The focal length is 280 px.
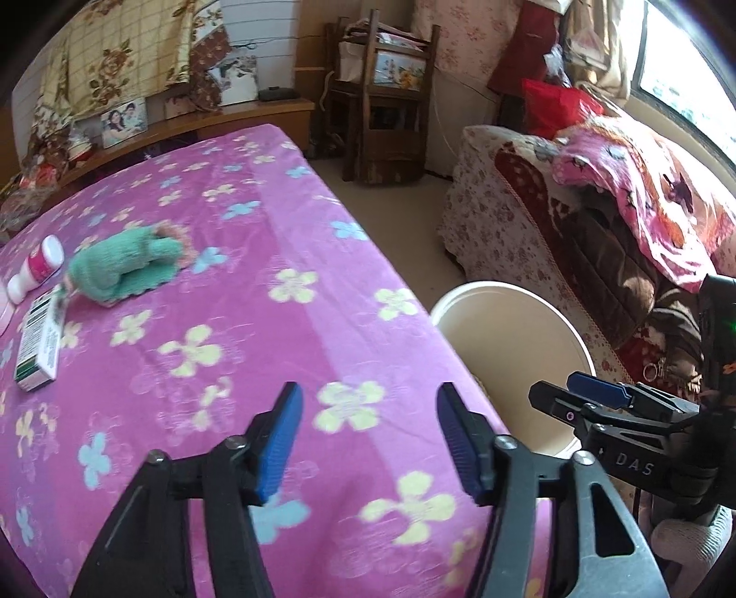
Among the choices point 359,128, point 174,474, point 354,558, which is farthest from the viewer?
point 359,128

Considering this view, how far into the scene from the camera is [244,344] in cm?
17.9

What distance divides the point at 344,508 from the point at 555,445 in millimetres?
310

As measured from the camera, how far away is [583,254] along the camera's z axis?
1.406ft

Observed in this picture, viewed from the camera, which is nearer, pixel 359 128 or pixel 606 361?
pixel 606 361

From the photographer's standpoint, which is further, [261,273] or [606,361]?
[606,361]

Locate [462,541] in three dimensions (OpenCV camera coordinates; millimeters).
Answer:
(53, 126, 114)

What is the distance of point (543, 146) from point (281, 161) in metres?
0.61

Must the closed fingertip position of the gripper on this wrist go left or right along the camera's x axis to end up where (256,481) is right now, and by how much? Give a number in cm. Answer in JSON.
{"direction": "left", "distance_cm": 3.1}

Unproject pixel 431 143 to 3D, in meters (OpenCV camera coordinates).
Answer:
(0.342, -0.922, 1.282)

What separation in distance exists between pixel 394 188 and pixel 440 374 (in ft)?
4.32

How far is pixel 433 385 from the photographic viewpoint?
0.18 meters

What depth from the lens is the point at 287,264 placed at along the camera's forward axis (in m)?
0.23

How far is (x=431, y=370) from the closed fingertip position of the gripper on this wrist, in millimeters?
69

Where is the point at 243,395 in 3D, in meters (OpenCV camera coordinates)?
(-0.076, 0.049, 0.157)

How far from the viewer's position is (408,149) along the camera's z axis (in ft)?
3.93

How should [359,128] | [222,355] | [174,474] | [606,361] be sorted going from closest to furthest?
1. [174,474]
2. [222,355]
3. [606,361]
4. [359,128]

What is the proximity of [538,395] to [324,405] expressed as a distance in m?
0.13

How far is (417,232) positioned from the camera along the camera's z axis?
106.7cm

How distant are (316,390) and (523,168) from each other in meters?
0.65

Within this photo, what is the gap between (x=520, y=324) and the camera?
0.40 m

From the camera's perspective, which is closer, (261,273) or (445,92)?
(261,273)

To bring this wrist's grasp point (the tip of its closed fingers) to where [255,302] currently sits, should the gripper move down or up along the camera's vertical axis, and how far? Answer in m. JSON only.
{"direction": "up", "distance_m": 0.045}

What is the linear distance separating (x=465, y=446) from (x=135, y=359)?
217 millimetres

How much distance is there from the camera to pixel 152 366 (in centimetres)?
15.6

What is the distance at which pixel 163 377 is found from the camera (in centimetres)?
15.3

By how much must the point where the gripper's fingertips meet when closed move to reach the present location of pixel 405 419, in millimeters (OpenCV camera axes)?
(23, 27, 30)
